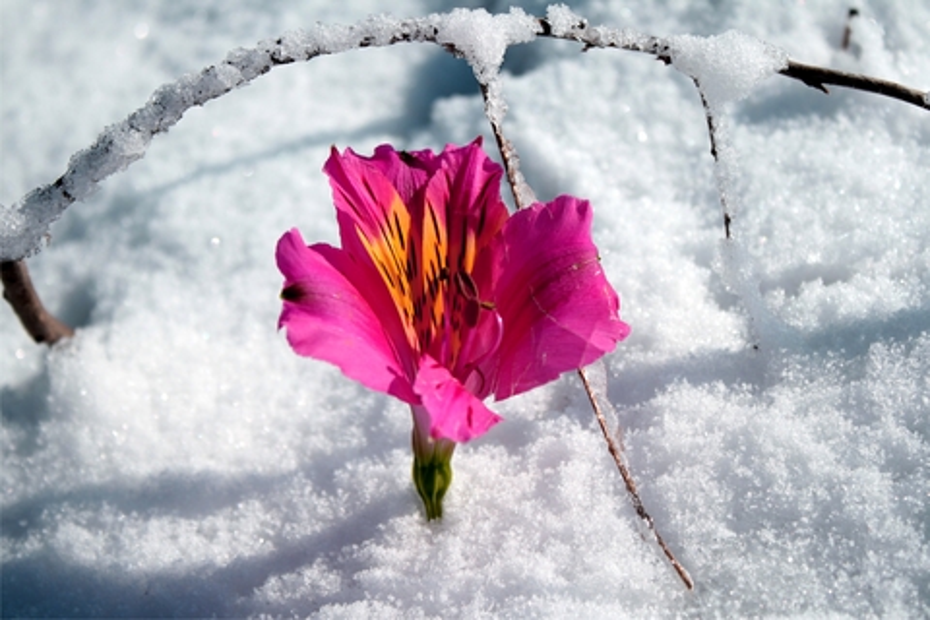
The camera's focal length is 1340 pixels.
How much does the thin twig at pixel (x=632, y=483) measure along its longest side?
1.7 inches
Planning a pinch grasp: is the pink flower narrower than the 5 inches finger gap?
Yep
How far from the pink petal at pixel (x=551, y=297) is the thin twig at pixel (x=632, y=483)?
1.4 inches
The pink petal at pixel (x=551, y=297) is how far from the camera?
9.3 inches
